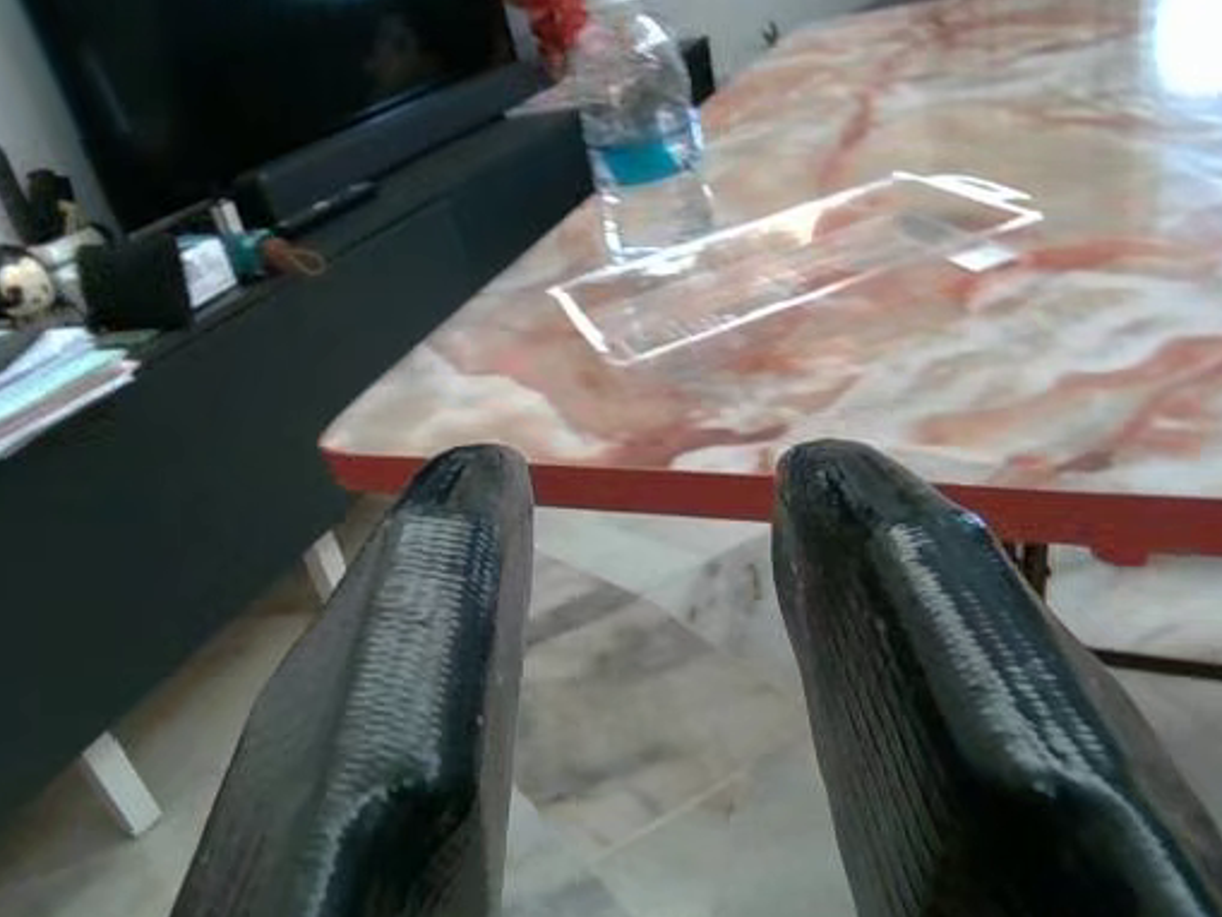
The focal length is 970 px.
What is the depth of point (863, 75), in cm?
74.5
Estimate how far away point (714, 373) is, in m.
0.368
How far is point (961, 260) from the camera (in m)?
0.400
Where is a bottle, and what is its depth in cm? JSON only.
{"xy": [642, 133], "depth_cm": 43.5}
